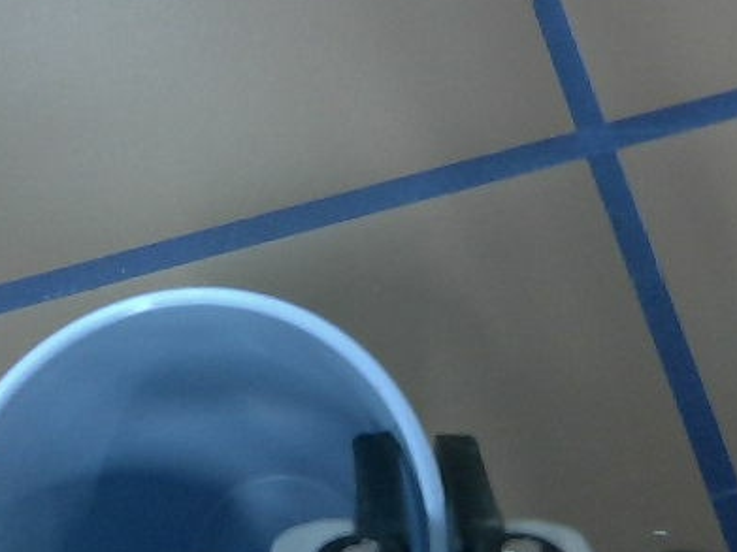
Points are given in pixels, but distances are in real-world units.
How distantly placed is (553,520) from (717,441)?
0.055 meters

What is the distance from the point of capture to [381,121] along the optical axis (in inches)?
11.55

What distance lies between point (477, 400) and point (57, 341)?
14.6cm

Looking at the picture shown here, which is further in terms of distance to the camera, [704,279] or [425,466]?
[704,279]

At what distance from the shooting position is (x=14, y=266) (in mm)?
285

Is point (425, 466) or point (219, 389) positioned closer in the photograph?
point (425, 466)

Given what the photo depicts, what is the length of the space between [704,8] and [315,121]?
0.136m

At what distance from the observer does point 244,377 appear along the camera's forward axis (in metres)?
0.180

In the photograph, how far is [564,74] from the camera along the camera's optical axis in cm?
29.6

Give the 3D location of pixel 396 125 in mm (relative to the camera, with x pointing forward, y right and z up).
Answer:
(293, 9, 50)

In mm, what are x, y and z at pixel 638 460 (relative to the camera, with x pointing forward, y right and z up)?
(264, 80, -55)

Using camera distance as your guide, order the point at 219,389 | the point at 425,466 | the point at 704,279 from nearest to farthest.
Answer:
the point at 425,466 < the point at 219,389 < the point at 704,279

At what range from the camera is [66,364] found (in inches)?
6.28

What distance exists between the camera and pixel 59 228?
28.8 centimetres

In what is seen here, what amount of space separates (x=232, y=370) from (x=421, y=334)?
10.7 centimetres

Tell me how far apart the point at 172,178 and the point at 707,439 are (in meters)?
0.187

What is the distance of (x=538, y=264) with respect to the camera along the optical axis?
0.917 ft

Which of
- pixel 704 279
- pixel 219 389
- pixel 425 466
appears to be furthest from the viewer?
pixel 704 279

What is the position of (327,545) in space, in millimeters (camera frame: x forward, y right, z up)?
(118, -6, -36)

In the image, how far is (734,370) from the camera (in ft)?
0.884

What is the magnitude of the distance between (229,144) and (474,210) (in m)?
0.084

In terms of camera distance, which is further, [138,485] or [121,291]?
[121,291]

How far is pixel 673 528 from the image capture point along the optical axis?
25.9 cm
